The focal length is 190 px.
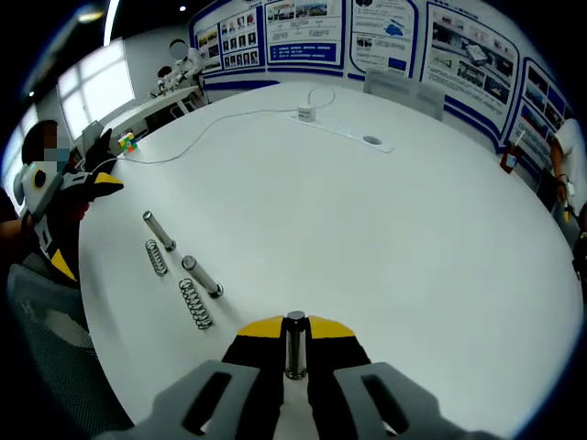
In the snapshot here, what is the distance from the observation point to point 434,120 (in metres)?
0.573

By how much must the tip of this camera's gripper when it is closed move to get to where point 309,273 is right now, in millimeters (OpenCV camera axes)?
(8, -17, 55)

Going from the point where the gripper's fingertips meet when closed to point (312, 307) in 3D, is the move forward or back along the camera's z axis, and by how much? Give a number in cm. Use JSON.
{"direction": "forward", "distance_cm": 3.3}

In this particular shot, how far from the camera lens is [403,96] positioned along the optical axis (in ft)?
2.207

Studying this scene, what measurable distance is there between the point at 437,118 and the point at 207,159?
1.010m

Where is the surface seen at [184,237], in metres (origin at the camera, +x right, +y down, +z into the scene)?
(-0.136, 0.014, 0.208)

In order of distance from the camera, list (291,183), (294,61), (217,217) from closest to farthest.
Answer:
(217,217), (291,183), (294,61)

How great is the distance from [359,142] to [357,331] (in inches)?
13.58

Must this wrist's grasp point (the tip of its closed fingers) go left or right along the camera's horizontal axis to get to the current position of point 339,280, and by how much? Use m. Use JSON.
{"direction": "right", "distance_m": 0.037}

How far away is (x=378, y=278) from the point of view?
0.174 meters

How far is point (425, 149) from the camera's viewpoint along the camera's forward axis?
1.181 ft

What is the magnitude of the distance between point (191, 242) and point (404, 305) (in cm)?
24.0

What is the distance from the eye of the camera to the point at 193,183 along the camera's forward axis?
27.5 centimetres

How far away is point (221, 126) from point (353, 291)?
1.611 ft

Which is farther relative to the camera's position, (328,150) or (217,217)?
(328,150)

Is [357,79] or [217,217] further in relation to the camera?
[357,79]

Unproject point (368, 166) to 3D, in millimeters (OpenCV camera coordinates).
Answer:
(119, -100, 296)

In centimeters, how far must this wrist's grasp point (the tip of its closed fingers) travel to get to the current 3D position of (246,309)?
6.0

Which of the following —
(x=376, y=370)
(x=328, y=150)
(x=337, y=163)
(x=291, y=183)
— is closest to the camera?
(x=376, y=370)

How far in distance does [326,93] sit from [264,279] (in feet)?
2.644

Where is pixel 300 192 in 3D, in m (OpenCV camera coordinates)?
(0.005, -0.044, 0.252)

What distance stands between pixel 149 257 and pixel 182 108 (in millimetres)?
2082

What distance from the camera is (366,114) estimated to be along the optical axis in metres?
0.491

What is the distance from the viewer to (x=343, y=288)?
16.9 cm

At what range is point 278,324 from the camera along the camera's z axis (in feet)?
0.298

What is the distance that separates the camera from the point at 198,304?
156 millimetres

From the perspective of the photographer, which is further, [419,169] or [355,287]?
[419,169]
